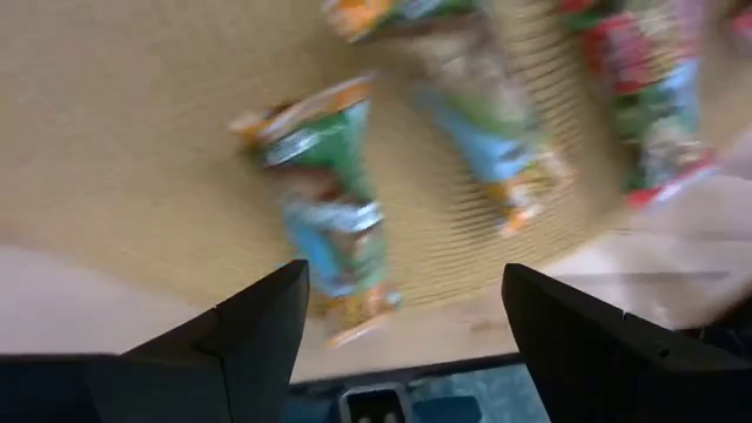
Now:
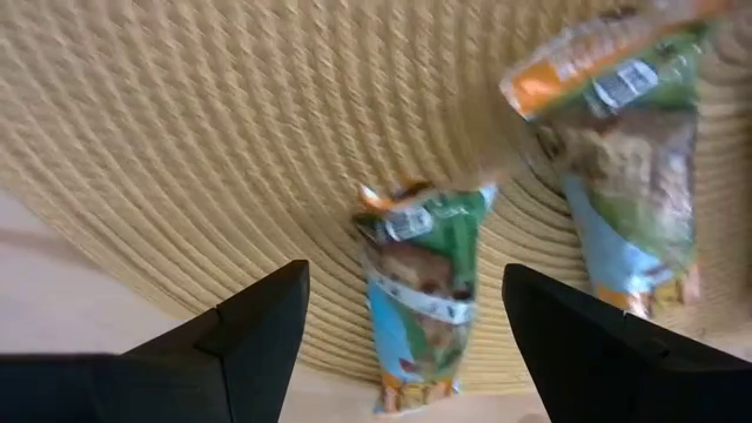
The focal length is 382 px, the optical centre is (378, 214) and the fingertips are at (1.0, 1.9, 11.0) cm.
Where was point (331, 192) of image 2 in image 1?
[221, 138]
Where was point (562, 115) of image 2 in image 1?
[386, 30]
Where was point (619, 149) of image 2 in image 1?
[443, 50]
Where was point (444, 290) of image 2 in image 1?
[341, 199]
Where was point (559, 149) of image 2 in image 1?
[396, 60]
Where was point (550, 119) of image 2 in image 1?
[376, 35]
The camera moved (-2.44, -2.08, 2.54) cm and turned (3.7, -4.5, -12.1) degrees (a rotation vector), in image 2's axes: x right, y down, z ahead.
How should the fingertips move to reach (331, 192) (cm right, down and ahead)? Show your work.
Match in image 1: (221, 138)
Lens distortion: small
Corrected for the turn = (221, 138) rotated by (-3.7, 4.5, 12.1) degrees = (272, 138)
Shift in x = 272 - 331 = -59 px
Pixels from centre = 272 - 378 = -106 px
Depth = (focal length · move right - pixels from centre · move ahead) / shift = (382 · (-2.44) - (-106) · 2.54) / (-59) = (-932.08 - (-269.24)) / (-59) = -662.84 / (-59) = 11.2 cm
Right of the camera = (x - centre x) · depth / focal length = (331 - 378) · 11.2 / 382 = -1.4 cm
Down from the camera = (y - centre y) · depth / focal length = (192 - 214) · 11.2 / 382 = -0.6 cm
From the fingertips = (right, down, depth) - fingertips = (-1.4, -0.6, 11.2) - (1.0, 1.9, 11.0) = (-2.4, -2.5, 0.2) cm
If I closed now, would that point be between the fingertips? no
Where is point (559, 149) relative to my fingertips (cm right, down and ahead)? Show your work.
Match in image 1: (396, 60)
Lens distortion: small
Corrected for the turn = (396, 60) rotated by (-3.7, 4.5, 12.1) degrees = (454, 97)
Shift in x = 454 - 559 = -105 px
Pixels from centre = 454 - 378 = 76 px
Depth = (focal length · move right - pixels from centre · move ahead) / shift = (382 · (-2.44) - 76 · 2.54) / (-105) = (-932.08 - 193.04) / (-105) = -1125.12 / (-105) = 10.7 cm
Right of the camera = (x - centre x) · depth / focal length = (559 - 378) · 10.7 / 382 = 5.1 cm
Down from the camera = (y - centre y) · depth / focal length = (149 - 214) · 10.7 / 382 = -1.8 cm
From the fingertips = (right, down, depth) - fingertips = (5.1, -1.8, 10.7) - (1.0, 1.9, 11.0) = (4.1, -3.7, -0.3) cm
If I closed now, would that point be between the fingertips? no
